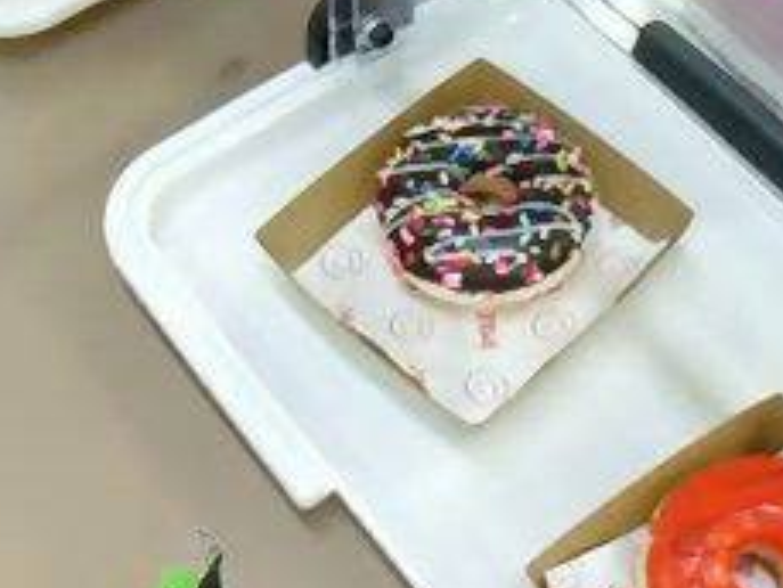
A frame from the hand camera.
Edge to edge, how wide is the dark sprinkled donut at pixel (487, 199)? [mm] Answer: Roughly 91 mm.
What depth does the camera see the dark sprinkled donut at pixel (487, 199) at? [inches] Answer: Roughly 20.4 in.
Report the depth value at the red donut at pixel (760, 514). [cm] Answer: Roughly 45.2 cm.
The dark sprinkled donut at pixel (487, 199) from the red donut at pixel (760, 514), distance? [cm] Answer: Roughly 17.3 cm.
